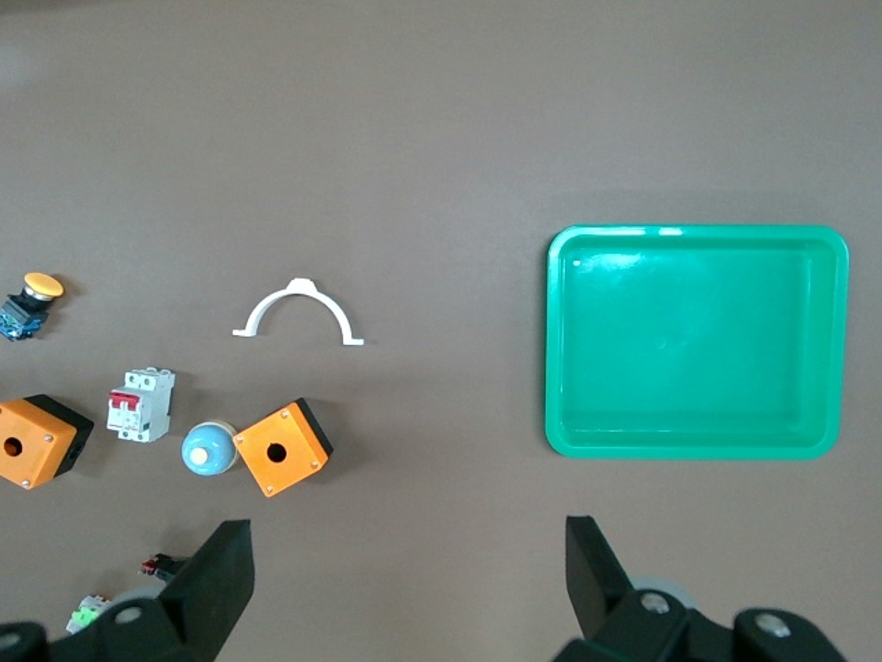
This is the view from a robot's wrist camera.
If the length of the white-grey block circuit breaker @ (139,407) is found by multiplying the length of the green plastic tray @ (696,341) by some factor, would a factor smaller than 1 be wrong?
[A] no [B] yes
A
Would it be wrong to say the white clip @ (301,286) is in the left half of the picture?
[A] yes [B] no
B
If the image were displayed upside down on a monitor, which of the white clip @ (301,286) or the white-grey block circuit breaker @ (139,407) would a viewer see further up the screen?
[A] the white clip [B] the white-grey block circuit breaker
B
A person faces the camera. To push the white clip @ (301,286) toward the white-grey block circuit breaker @ (139,407), which way should they slide it, their right or left?
[A] left [B] right
B
If a banner gradually covered the image from the top down, which of the white-grey block circuit breaker @ (139,407) or the white clip @ (301,286) would be hidden first?
[A] the white clip [B] the white-grey block circuit breaker
A
